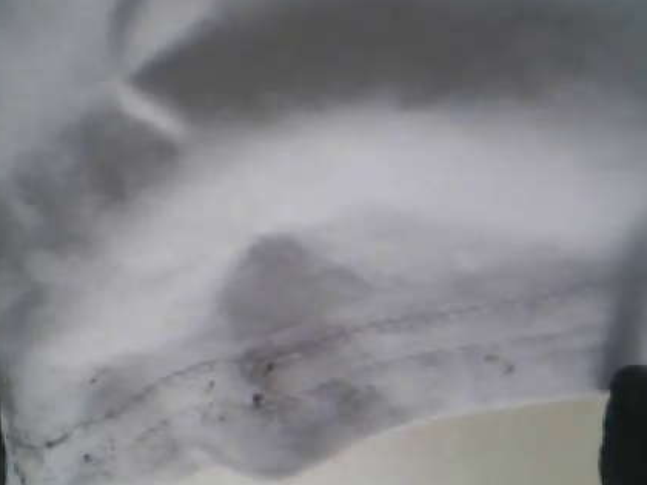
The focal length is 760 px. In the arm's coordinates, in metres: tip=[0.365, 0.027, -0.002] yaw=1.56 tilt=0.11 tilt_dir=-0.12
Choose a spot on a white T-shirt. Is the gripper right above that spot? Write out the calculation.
White T-shirt: pixel (268, 171)
Going straight down, the gripper lands at: (308, 394)
Gap right in the image ~ -0.007 m
Gap up in the image ~ 0.039 m
Image right, in the arm's axes = (cos(yaw), sin(yaw)) = (cos(1.56), sin(1.56)) = (0.011, 1.000)
Image up, in the arm's axes = (-sin(yaw), cos(yaw)) = (-1.000, 0.011)
Move = gap right * image right + gap up * image up = -0.007 * (0.011, 1.000) + 0.039 * (-1.000, 0.011) = (-0.039, -0.007) m
Target = tip + move = (0.365, 0.027) + (-0.039, -0.007) = (0.326, 0.020) m
Distance to move = sqrt((-0.039)**2 + (-0.007)**2) = 0.040 m
Lined up (within 0.02 m)? 0.040 >= 0.02, so no
